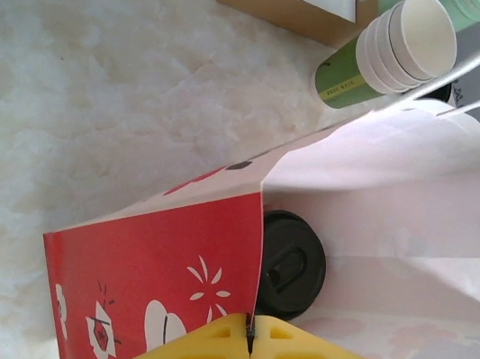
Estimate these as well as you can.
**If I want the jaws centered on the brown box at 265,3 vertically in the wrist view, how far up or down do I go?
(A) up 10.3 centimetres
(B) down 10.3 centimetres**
(A) up 10.3 centimetres

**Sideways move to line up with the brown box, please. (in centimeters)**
right 1.6 centimetres

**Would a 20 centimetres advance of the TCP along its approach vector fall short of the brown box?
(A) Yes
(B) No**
(A) Yes

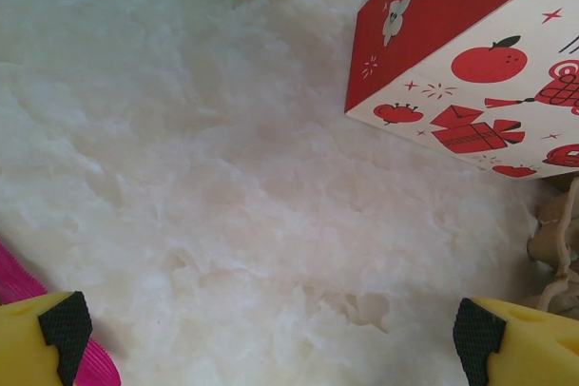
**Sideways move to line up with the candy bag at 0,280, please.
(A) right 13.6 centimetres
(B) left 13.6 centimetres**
(B) left 13.6 centimetres

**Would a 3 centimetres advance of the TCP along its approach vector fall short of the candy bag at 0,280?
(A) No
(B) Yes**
(B) Yes

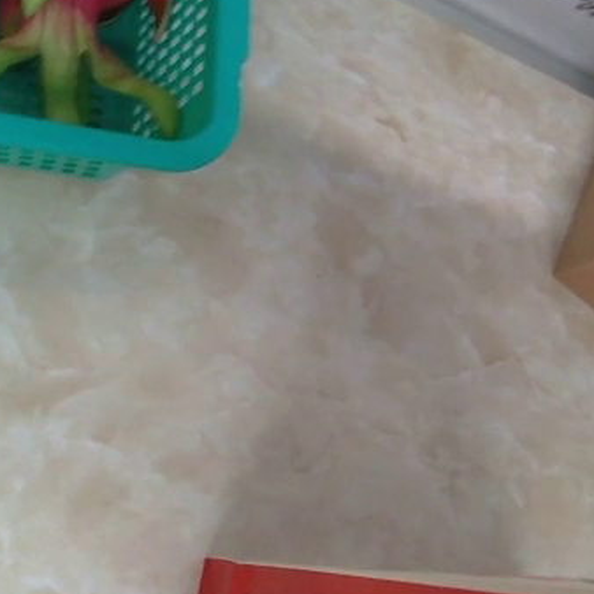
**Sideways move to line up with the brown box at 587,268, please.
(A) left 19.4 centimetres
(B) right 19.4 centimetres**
(B) right 19.4 centimetres

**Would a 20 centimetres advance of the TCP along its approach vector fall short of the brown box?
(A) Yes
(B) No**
(A) Yes

